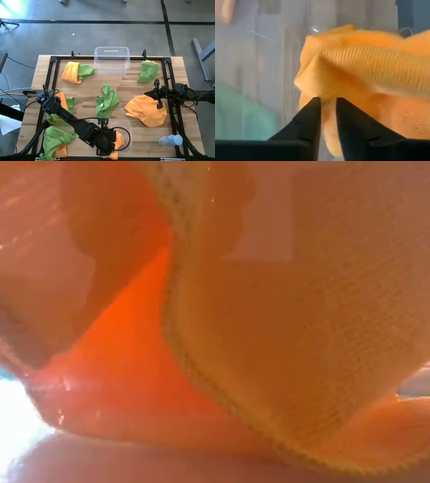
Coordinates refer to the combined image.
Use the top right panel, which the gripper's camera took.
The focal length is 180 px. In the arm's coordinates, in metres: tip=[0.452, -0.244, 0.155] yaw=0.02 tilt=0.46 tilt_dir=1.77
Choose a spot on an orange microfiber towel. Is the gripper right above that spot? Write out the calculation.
Orange microfiber towel: at (394, 74)
Where the gripper would land: (330, 106)
Offset right in the image ≈ 0.036 m
Offset up in the image ≈ 0.018 m
Image right, in the arm's axes = (cos(yaw), sin(yaw)) = (cos(0.02), sin(0.02)) = (1.000, 0.020)
Image up, in the arm's axes = (-sin(yaw), cos(yaw)) = (-0.020, 1.000)
Move = offset right · image right + offset up · image up = 0.036 · (1.000, 0.020) + 0.018 · (-0.020, 1.000) = (0.036, 0.019) m
New position = tip + move = (0.452, -0.244) + (0.036, 0.019) = (0.488, -0.225) m
Length of the move = √(0.036² + 0.019²) = 0.041 m
Lined up (within 0.02 m)? 0.041 ≥ 0.02, so no
